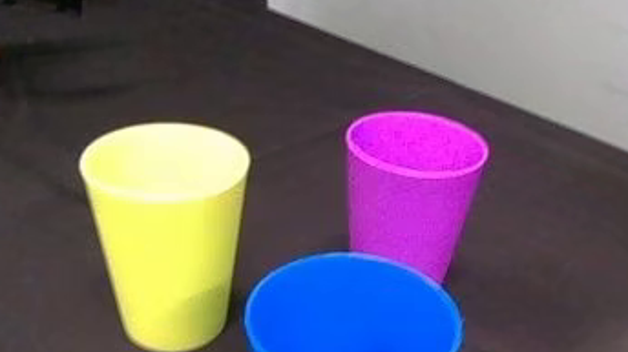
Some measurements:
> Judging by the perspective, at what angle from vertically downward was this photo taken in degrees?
62 deg
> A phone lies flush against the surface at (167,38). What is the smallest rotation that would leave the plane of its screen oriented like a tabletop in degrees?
0 deg
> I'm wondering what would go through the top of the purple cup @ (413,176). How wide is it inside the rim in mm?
63 mm
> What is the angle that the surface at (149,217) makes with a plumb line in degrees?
10 deg
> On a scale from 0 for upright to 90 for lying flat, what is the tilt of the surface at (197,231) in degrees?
10 deg
